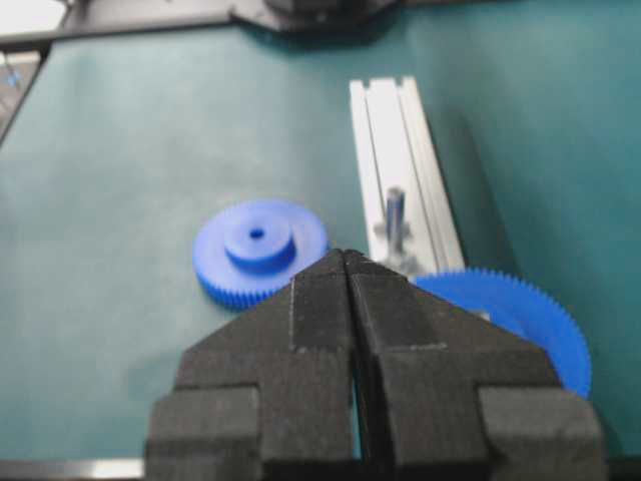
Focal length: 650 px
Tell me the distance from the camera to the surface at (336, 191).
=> about 53.7 cm
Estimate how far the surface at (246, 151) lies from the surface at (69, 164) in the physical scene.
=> about 16.4 cm
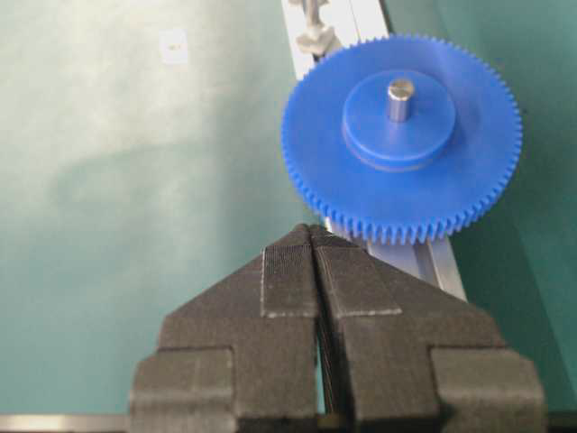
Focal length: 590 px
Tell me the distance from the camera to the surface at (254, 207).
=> about 34.8 cm
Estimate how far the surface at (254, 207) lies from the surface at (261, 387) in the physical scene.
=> about 27.3 cm
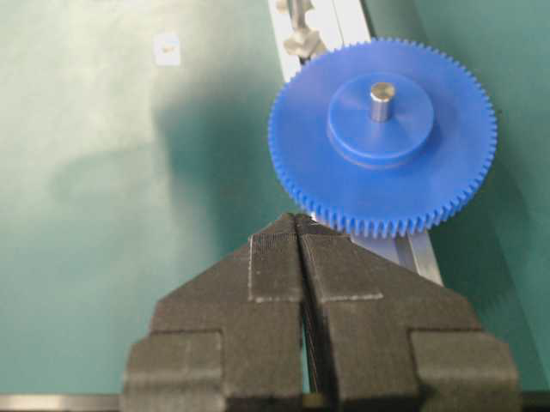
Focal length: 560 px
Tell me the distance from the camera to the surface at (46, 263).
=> about 34.7 cm
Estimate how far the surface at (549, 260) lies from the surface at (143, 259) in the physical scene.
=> about 23.4 cm
